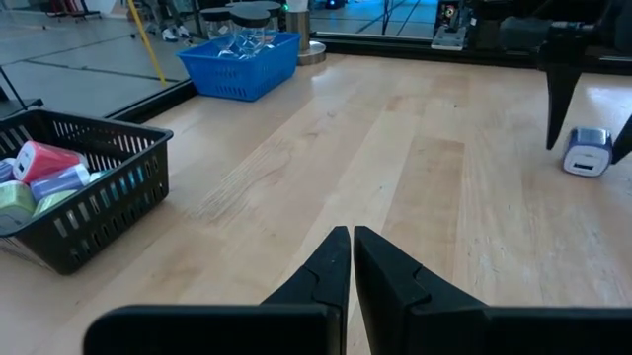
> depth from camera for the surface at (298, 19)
524 mm
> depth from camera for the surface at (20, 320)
167 mm
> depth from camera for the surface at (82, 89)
2787 mm
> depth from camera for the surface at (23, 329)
163 mm
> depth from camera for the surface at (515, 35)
248 mm
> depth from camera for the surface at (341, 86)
452 mm
